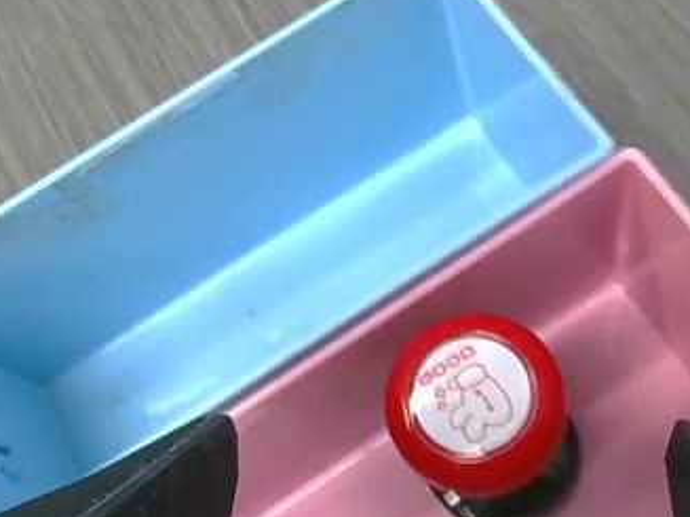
(1) open gripper how much for the red-black cap? A rough figure will do.
Solution: 3 cm
(2) Identify the one closer to the camera: the light blue bin near (133, 290) or the red-black cap.
Solution: the red-black cap
